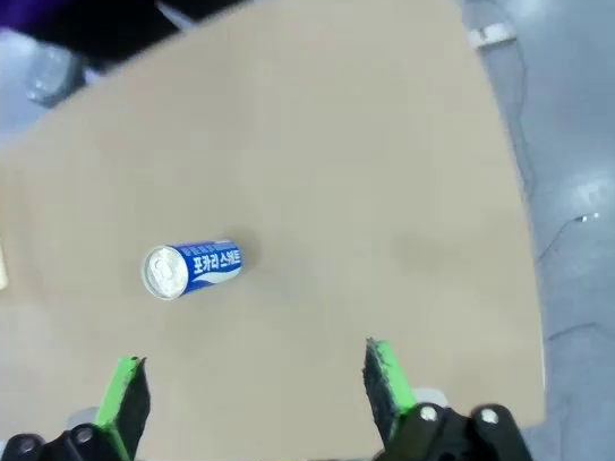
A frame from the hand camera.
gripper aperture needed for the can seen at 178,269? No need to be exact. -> approx. 5 cm
